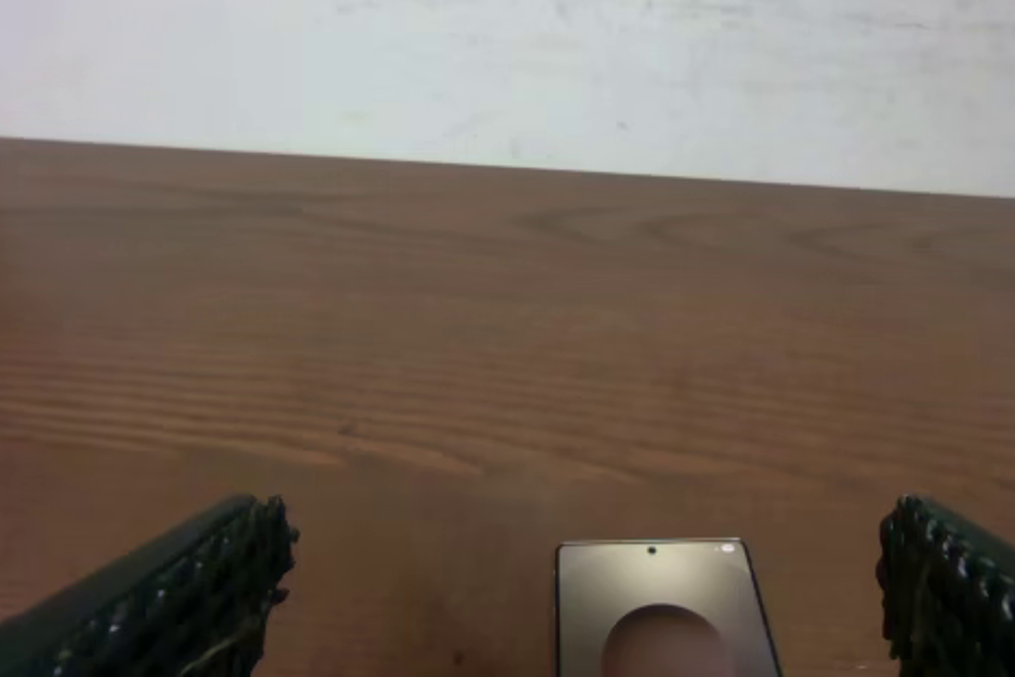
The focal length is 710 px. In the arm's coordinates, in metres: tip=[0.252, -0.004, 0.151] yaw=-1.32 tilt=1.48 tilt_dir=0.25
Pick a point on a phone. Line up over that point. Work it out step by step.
Phone: at (656, 599)
Where the gripper would land: below the image
Offset right in the image ~ 0.035 m
Offset up in the image ~ 0.096 m
Image right, in the arm's axes = (cos(yaw), sin(yaw)) = (cos(-1.32), sin(-1.32)) = (0.248, -0.969)
Image up, in the arm's axes = (-sin(yaw), cos(yaw)) = (0.969, 0.248)
Move = offset right * image right + offset up * image up = 0.035 * (0.248, -0.969) + 0.096 * (0.969, 0.248) = (0.102, -0.010) m
Target = tip + move = (0.252, -0.004) + (0.102, -0.010) = (0.354, -0.014) m
Distance to move = sqrt(0.102**2 + (-0.010)**2) = 0.102 m
Lined up before the move (within 0.02 m)? 0.102 >= 0.02, so no
